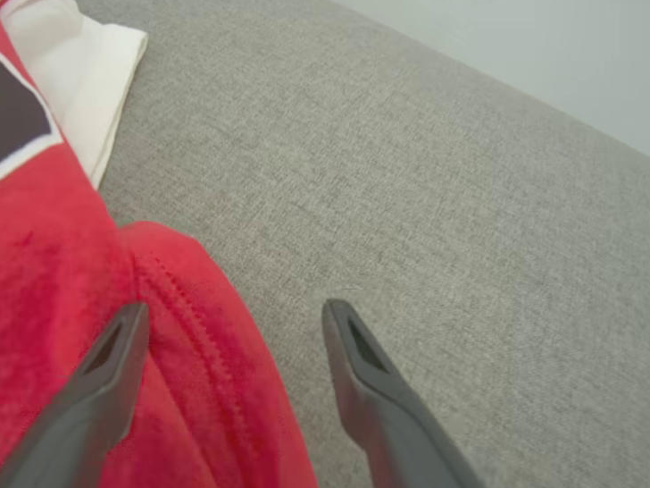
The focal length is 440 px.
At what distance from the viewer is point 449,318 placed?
137mm

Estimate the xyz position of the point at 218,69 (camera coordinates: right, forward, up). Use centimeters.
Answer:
(-4.6, 19.1, 7.4)

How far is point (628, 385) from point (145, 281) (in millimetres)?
142

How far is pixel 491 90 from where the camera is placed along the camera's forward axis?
0.239 meters

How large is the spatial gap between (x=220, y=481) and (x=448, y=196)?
0.128 metres

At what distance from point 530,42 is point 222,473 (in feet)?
1.369

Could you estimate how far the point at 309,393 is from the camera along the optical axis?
0.365ft

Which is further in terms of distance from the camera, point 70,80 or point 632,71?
point 632,71

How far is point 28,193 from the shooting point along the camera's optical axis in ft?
0.294

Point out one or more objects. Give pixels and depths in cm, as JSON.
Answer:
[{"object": "red hem", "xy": [212, 366], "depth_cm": 9.9}]

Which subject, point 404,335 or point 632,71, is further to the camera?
point 632,71

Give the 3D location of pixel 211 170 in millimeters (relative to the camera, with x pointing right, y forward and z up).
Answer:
(-39, 152, 26)

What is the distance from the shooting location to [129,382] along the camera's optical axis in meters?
0.082

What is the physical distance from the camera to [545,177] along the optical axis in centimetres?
19.7

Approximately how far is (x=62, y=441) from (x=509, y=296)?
0.133 m

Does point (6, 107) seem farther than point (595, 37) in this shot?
No

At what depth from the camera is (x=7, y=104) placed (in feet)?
0.331

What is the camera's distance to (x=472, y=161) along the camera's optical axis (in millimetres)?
191
